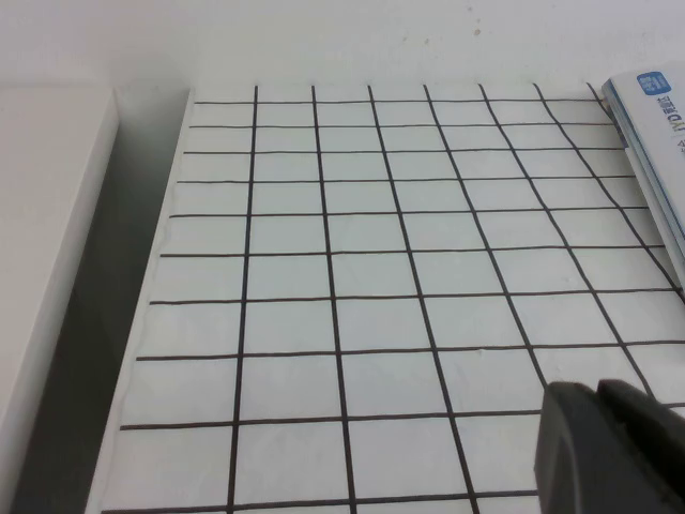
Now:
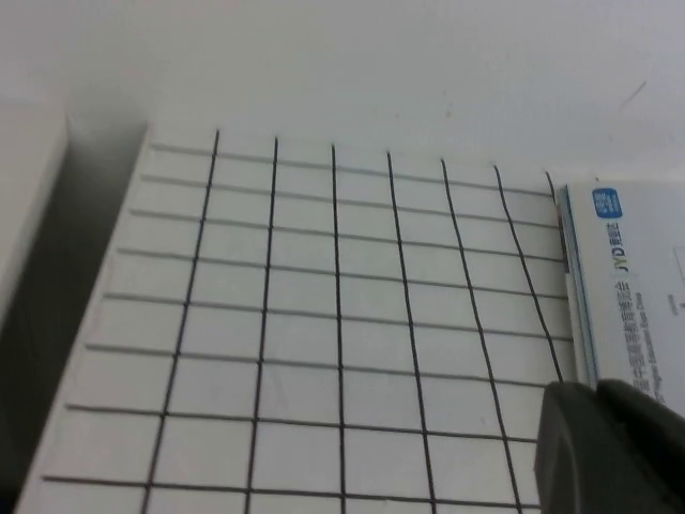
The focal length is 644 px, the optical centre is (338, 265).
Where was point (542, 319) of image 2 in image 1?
[612, 191]
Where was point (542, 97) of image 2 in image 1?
out of view
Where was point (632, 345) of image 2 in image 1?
out of view
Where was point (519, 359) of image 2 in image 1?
[594, 224]
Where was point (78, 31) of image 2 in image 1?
out of view
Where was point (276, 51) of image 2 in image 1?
out of view
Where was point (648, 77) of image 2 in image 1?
out of view
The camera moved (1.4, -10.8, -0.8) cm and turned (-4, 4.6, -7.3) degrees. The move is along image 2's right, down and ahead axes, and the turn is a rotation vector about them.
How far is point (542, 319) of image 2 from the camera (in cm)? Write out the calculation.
In image 1: (612, 191)
Lens distortion: small
Without the rotation = (612, 191) rotated by (4, -4.6, 7.3) degrees = (565, 180)
Parallax in y = 180 - 319 = -139 px
Pixels from centre = 180 - 265 = -85 px
Depth = (focal length × move down - pixels from centre × move ahead) / parallax = (644 × (-10.8) - (-85) × (-0.8)) / (-139) = (-6955.2 - 68) / (-139) = -7023.2 / (-139) = 50.5 cm
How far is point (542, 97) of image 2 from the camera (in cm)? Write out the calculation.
In image 1: out of view, so can't triangulate
Estimated depth ≈ 57.5 cm
